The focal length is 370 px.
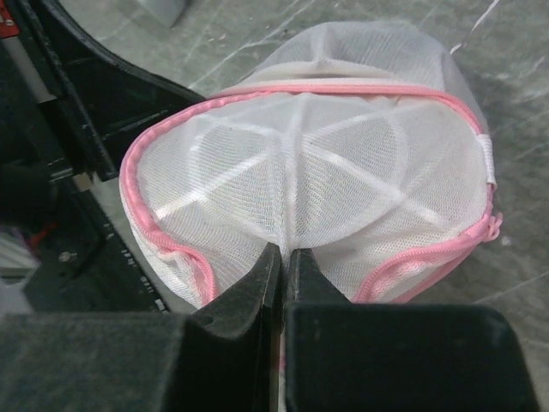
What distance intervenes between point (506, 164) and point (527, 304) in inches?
3.58

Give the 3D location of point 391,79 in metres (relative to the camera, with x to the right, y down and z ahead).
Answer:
(0.056, -0.060, 0.172)

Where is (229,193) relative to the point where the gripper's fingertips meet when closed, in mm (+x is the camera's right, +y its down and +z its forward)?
(-25, -23, 0)

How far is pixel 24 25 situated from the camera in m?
0.169

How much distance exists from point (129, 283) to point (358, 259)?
276mm

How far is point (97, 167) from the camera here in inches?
8.20

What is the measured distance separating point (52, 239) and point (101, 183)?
7.7 centimetres

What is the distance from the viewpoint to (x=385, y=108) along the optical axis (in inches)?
6.39

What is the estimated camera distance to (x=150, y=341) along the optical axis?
33mm

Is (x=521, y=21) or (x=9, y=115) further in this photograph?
(x=521, y=21)

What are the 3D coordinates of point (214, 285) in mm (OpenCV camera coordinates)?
(-22, 29, 139)

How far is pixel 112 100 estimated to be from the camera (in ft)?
0.694

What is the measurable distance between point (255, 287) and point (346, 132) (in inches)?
3.32

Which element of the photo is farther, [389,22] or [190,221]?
[389,22]

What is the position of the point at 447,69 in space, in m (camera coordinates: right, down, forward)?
(0.089, -0.071, 0.184)

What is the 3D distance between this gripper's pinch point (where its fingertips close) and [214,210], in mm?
34

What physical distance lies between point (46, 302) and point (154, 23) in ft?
1.029

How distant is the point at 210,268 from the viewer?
142mm

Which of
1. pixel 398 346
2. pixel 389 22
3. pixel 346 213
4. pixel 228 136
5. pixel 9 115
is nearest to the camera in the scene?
pixel 398 346

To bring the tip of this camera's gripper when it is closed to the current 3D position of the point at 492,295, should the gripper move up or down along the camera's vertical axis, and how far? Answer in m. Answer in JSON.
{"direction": "down", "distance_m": 0.039}

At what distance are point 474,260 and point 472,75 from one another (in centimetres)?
13.2

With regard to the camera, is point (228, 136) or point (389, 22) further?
point (389, 22)

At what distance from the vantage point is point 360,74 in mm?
181

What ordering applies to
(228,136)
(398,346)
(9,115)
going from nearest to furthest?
(398,346) < (228,136) < (9,115)

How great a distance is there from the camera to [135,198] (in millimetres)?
158

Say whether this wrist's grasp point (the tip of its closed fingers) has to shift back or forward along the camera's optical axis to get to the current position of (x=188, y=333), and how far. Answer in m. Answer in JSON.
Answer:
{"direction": "back", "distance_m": 0.115}

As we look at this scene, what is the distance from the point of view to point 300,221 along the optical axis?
14.1cm
